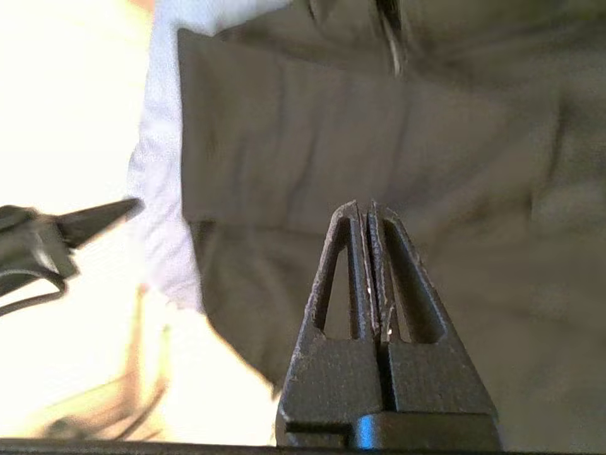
### Measure the garment @ x=460, y=189 to the spot at x=243, y=210, straight line. Report lengths in meters.
0.269 metres

### Measure the spot at x=522, y=193 to the spot at x=414, y=138, straight line. Report lengths in meters.
0.112 metres

### Measure the spot at x=172, y=60 to the spot at x=466, y=121, straight line. Report lengths in meters.
0.454 metres

### Measure the spot at x=497, y=266 to the spot at x=385, y=49, straight line. Report lengths in meters.
0.230 metres

### Estimate depth: the garment @ x=460, y=189. Report lengths in meters.
0.344 metres

### is the spot at x=243, y=210 behind the spot at x=414, y=138 depth-wise
(Y/N)
Y

